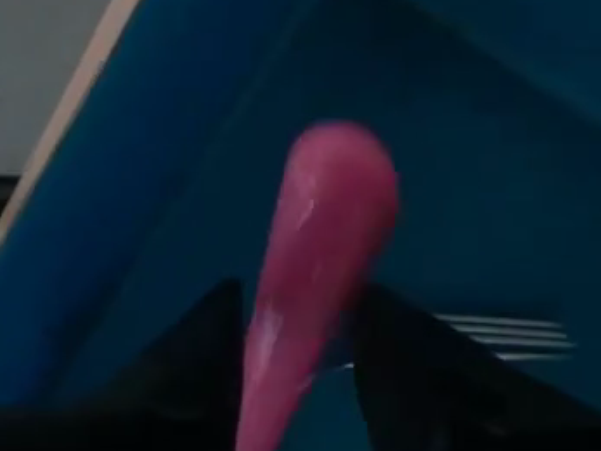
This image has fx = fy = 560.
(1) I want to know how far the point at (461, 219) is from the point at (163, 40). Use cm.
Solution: 9.7 cm
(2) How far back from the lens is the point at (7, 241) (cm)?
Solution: I'd say 12.6 cm.
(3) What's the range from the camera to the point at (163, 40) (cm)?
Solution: Somewhere near 12.4 cm.
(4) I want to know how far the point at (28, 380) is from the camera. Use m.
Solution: It's roughly 0.181 m from the lens.
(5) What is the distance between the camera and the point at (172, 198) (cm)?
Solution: Close to 18.1 cm.
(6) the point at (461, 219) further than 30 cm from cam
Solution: no
